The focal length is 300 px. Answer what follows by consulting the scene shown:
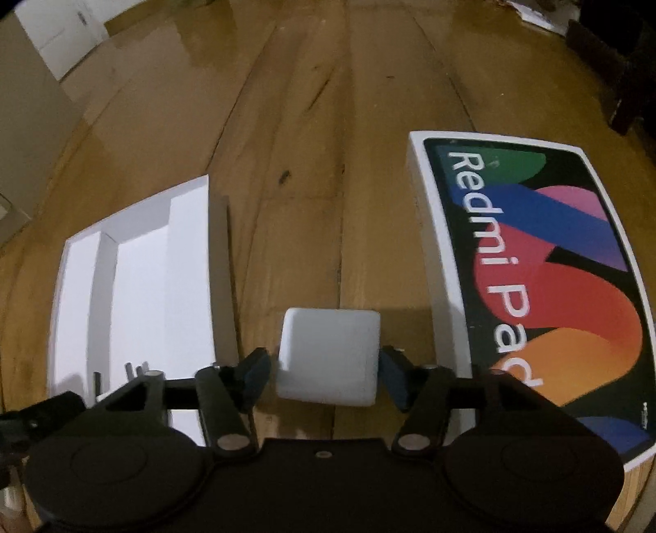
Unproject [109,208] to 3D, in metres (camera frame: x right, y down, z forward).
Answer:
(-0.232, -0.084, 0.271)

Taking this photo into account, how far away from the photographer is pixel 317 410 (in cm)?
17.6

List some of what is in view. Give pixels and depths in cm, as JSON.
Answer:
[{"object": "wooden floor", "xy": [312, 171], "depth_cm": 24.7}, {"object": "white charger block", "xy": [328, 355], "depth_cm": 13.2}, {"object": "Redmi Pad box", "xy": [532, 278], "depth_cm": 13.9}, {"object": "white tray insert", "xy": [135, 287], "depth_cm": 21.9}]

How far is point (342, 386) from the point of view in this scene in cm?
12.6

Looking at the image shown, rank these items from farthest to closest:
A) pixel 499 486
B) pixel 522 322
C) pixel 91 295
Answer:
pixel 91 295 → pixel 522 322 → pixel 499 486

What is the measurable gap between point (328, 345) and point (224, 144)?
245 mm

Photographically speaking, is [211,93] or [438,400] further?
[211,93]

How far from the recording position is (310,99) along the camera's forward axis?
0.959 ft

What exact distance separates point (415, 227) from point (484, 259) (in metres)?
0.076

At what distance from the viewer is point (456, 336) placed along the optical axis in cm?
13.7

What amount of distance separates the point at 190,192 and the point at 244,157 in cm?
7.8

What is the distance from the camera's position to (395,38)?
1.136ft

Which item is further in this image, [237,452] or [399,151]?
[399,151]

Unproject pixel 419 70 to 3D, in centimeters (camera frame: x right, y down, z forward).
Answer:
(12.3, -26.9, 30.0)

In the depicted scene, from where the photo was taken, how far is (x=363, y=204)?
229mm

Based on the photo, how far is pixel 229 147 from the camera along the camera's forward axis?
0.900 ft

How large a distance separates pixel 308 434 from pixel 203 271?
120 millimetres

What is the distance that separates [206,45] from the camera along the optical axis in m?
0.426
